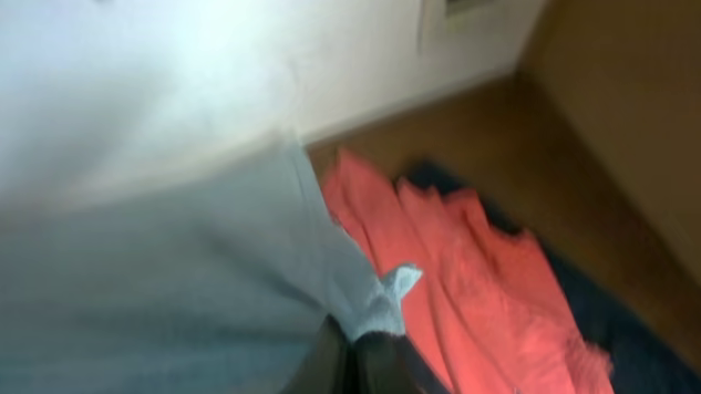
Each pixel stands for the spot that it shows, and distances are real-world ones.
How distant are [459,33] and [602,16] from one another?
19.3cm

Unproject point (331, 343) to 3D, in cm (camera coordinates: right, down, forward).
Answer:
(-0.4, 2.9, 7.2)

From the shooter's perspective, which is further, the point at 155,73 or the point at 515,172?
the point at 515,172

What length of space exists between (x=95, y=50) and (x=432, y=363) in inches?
20.31

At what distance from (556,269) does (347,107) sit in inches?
15.46

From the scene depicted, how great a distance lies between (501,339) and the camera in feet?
1.496

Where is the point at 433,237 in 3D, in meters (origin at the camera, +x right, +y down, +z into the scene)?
(0.119, 0.058, 0.515)

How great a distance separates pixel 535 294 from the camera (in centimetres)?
48.2

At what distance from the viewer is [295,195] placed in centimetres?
57.0

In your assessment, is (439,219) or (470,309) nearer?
(470,309)

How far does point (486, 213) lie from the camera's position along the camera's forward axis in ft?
1.786

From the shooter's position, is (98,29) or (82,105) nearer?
(98,29)

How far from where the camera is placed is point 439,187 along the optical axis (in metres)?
0.565

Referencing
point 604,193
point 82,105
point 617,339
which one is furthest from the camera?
point 604,193

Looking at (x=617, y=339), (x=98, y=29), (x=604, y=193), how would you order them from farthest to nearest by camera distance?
(x=604, y=193), (x=617, y=339), (x=98, y=29)

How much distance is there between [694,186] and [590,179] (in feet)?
0.407

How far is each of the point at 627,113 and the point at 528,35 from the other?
201mm

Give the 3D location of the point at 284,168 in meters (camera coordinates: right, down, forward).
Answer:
(-0.110, -0.047, 0.596)

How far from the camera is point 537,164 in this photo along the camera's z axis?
1.919ft

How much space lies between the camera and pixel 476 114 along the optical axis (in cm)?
63.5

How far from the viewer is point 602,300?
0.481 metres

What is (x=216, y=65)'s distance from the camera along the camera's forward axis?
1.415 feet

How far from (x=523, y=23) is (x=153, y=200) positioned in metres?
0.649
